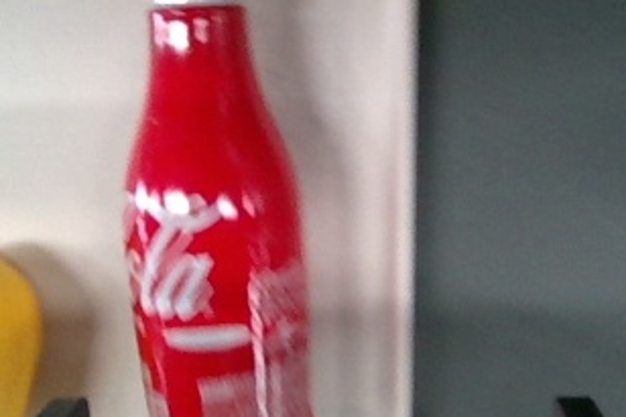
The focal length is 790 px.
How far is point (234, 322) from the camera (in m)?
0.21
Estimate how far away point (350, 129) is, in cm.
25.9
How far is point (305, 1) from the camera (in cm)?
25.4
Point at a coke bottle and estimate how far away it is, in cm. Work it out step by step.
Pixel: (212, 218)
Edge pixels: (128, 262), (302, 244)
Size in pixels = sqrt((302 - 128)^2 + (262 - 244)^2) = 175 px
Physical size: about 4.8 cm
Distance = focal length * physical size / size in pixels = 790 * 4.8 / 175 = 21.7 cm
